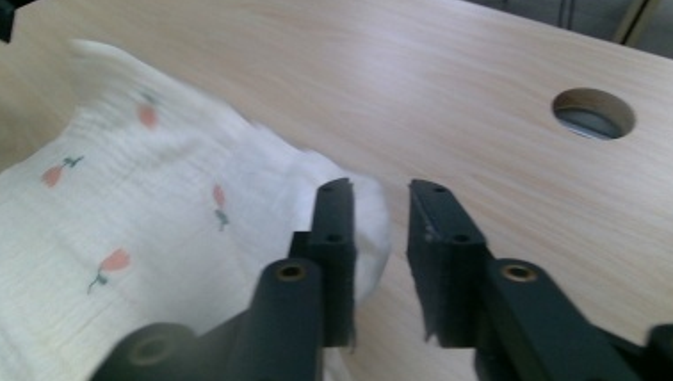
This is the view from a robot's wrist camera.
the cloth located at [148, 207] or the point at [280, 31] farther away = point at [280, 31]
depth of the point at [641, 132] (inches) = 9.1
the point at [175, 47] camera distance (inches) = 13.8
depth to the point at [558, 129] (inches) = 9.4
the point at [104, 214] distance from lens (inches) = 9.4
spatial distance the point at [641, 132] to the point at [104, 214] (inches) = 13.1
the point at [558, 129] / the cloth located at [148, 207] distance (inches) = 10.1
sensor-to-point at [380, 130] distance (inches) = 10.1
